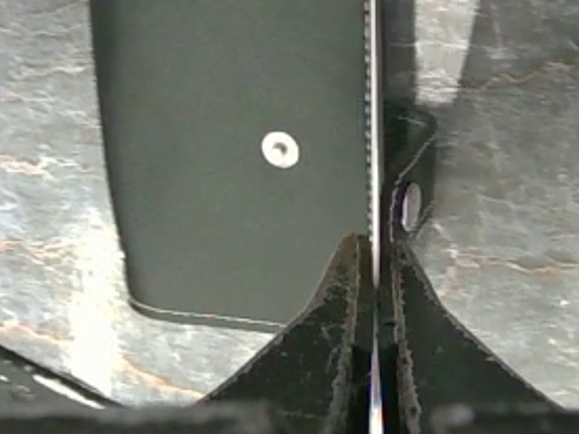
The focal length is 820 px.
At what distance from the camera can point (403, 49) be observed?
0.616 ft

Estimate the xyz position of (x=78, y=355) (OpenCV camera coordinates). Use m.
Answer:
(-0.068, 0.045, 0.282)

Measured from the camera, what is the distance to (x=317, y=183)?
0.649 ft

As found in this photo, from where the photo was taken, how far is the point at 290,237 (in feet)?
0.68

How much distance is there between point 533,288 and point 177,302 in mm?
98

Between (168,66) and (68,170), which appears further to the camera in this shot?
(68,170)

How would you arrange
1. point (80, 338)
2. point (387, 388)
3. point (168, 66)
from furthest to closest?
point (80, 338), point (168, 66), point (387, 388)

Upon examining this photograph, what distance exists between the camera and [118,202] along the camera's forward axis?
9.08 inches

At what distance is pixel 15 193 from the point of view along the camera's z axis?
0.26 metres

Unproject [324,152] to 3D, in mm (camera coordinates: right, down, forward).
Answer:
(8, -15, 193)

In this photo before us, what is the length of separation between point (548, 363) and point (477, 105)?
7.0cm

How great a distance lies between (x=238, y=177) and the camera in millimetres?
207

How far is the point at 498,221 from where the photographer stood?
195mm

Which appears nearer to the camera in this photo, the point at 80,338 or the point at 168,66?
the point at 168,66

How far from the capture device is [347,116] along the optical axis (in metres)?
0.19

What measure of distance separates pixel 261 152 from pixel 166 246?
44mm

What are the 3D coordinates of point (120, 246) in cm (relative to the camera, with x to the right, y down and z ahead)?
(-4.7, 0.8, 24.0)

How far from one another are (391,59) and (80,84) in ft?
0.30

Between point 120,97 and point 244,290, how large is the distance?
0.195ft

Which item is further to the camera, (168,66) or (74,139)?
(74,139)

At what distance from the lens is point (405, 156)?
187mm

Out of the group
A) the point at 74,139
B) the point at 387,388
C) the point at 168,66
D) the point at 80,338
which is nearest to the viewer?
the point at 387,388

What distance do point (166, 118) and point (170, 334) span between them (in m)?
0.08
